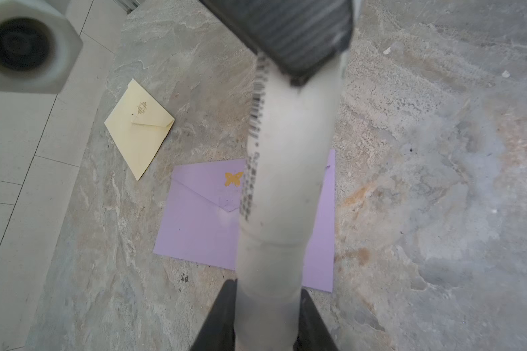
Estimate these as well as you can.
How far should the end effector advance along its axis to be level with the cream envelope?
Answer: 332 millimetres
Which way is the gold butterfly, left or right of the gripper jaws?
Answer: left
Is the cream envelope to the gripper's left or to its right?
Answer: left
